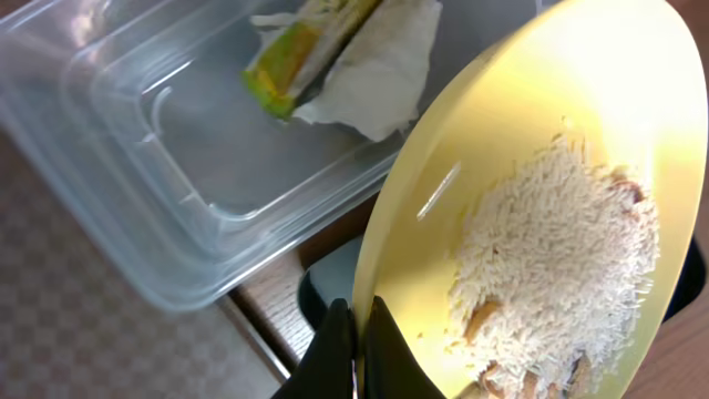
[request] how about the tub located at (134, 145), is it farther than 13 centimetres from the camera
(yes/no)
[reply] yes
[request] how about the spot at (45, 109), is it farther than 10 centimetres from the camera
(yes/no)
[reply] yes
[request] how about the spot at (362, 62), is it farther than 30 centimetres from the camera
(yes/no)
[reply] no
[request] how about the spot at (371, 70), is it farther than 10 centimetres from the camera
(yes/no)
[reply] yes
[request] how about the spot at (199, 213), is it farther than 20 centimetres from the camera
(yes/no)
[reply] yes
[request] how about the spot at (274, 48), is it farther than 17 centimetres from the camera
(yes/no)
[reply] yes
